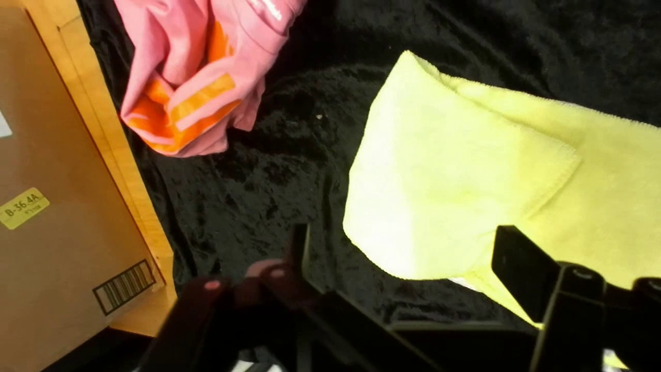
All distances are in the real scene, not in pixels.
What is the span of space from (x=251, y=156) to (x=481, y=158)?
0.740ft

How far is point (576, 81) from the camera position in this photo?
23.1 centimetres

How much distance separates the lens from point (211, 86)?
261 mm

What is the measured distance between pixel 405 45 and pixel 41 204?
0.439 m

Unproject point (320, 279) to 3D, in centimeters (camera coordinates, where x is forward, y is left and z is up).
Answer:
(39.3, 1.2, -9.5)

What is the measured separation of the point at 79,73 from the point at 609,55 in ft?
1.755

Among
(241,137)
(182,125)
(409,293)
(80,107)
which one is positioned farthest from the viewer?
(80,107)

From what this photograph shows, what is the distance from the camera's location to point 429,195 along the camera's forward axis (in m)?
0.252

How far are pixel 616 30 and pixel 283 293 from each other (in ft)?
0.776

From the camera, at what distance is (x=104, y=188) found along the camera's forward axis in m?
0.503

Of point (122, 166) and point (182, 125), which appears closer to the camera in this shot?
point (182, 125)

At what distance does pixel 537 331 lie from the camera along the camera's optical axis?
0.297 meters

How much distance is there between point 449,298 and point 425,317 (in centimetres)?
3.4

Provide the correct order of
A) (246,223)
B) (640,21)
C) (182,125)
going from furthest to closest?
(246,223), (182,125), (640,21)

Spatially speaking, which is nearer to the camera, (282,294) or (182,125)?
(282,294)

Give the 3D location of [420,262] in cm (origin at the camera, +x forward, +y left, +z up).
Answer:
(25.9, -6.1, -5.1)

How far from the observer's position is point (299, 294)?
0.350 ft

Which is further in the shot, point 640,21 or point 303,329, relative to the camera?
point 640,21

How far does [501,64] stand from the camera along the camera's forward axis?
247 millimetres

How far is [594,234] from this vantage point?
0.763 feet

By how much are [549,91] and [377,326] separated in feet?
0.715

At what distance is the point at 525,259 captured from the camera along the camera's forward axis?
0.444 ft

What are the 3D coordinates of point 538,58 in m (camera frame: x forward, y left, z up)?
(0.236, -0.129, 0.081)
